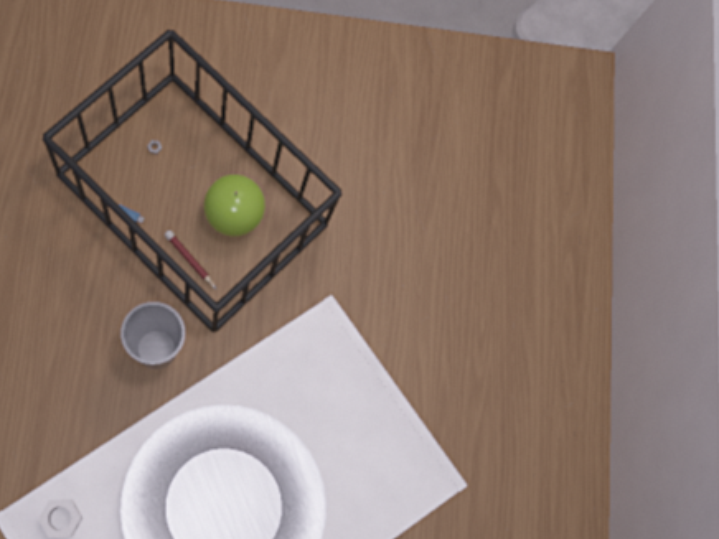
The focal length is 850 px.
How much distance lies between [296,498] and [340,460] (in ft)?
0.185

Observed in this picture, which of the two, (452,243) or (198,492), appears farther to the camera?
(452,243)

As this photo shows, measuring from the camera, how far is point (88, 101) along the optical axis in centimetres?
99.9

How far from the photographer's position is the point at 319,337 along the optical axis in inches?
32.09

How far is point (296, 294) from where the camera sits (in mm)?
1099

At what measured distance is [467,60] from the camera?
124.4cm

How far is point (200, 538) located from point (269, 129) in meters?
0.505

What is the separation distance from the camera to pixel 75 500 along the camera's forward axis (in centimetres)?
72.8

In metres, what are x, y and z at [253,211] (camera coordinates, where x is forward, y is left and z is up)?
(1.055, 0.132, 0.072)

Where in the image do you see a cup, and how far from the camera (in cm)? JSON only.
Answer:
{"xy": [154, 335], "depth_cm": 104.4}

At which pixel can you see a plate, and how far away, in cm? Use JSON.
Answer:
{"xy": [223, 510], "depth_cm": 74.7}

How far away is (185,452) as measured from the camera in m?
0.752

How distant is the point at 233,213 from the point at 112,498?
0.419m

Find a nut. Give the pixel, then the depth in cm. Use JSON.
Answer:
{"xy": [48, 513], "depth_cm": 70.5}

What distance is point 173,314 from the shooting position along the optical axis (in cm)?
96.7

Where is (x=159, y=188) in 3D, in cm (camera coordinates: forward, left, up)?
(110.5, 26.2, 10.7)

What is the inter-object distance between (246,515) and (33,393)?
0.394 meters

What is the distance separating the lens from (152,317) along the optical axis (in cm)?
100.0
